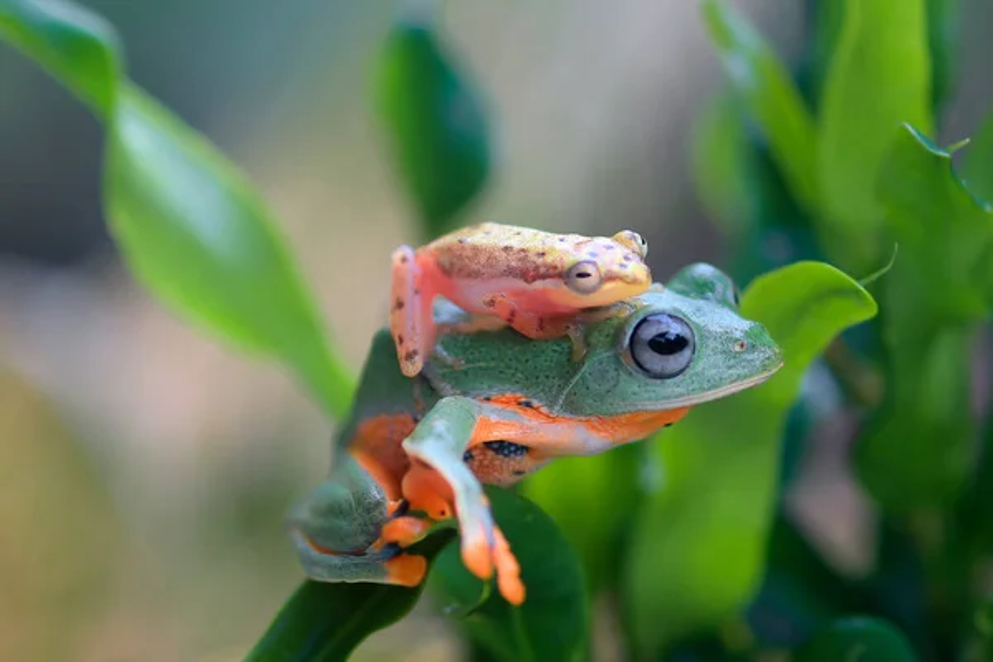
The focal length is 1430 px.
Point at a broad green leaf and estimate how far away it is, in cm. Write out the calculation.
Location: (729, 467)
Edge pixels: (646, 649), (825, 265)
Size in the image = sqrt((825 - 646)^2 + (649 - 265)^2) = 424 px
True size ≈ 6.1 cm
Depth = focal length * true size / size in the image = 1430 * 6.1 / 424 = 20.6 cm
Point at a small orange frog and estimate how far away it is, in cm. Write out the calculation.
Location: (512, 283)
Edge pixels: (393, 300), (647, 267)
Size in the image = sqrt((647 - 393)^2 + (300 - 267)^2) = 256 px
True size ≈ 3.0 cm
Depth = focal length * true size / size in the image = 1430 * 3.0 / 256 = 16.8 cm
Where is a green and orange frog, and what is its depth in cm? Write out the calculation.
Location: (512, 424)
Edge pixels: (293, 533), (737, 311)
Size in the image = sqrt((737 - 293)^2 + (533 - 311)^2) = 496 px
True size ≈ 6.1 cm
Depth = focal length * true size / size in the image = 1430 * 6.1 / 496 = 17.6 cm
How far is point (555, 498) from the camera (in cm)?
21.1
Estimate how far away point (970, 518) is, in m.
0.236
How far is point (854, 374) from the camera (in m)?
0.248
